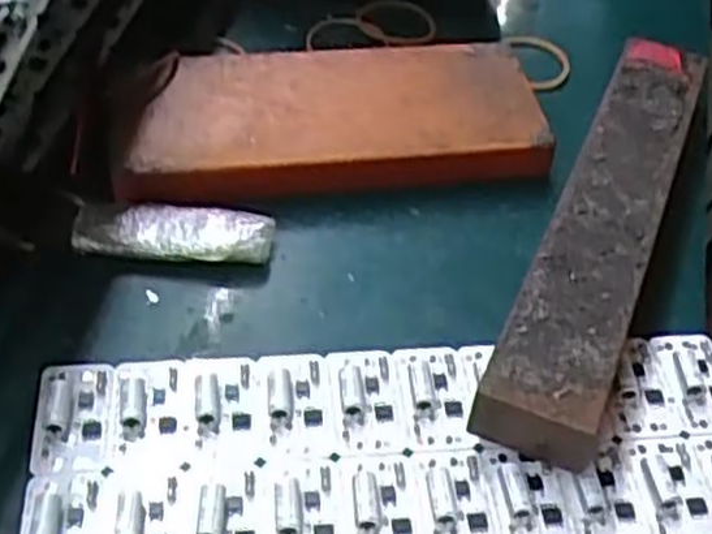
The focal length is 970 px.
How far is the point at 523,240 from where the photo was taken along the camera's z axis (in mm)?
319

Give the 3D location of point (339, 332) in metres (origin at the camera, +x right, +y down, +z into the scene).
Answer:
(-0.005, 0.020, 0.288)

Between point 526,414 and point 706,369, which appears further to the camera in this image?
point 706,369

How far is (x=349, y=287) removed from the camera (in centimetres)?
30.1

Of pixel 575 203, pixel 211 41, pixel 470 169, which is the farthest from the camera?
pixel 211 41

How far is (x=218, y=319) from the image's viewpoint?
0.289 m

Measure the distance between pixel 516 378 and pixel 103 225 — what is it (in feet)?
0.453

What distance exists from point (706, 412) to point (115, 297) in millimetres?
179

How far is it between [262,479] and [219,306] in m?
0.061

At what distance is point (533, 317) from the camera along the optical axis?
10.45 inches

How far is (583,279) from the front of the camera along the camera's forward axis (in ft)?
0.908

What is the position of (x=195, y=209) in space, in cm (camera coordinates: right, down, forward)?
(-5.1, -1.8, 30.6)

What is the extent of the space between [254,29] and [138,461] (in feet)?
0.664

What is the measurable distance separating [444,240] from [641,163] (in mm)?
69

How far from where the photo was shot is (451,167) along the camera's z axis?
1.082 feet

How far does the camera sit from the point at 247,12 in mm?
391

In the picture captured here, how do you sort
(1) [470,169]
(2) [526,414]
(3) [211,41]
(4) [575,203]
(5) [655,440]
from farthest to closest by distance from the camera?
(3) [211,41], (1) [470,169], (4) [575,203], (5) [655,440], (2) [526,414]

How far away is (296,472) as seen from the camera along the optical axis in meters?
0.257

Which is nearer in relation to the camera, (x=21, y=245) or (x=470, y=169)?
(x=21, y=245)

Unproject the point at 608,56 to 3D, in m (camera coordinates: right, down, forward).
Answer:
(0.111, -0.093, 0.425)

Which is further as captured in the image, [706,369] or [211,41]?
[211,41]

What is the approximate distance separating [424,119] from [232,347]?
0.108 m

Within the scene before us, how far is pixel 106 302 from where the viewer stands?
29.4 cm
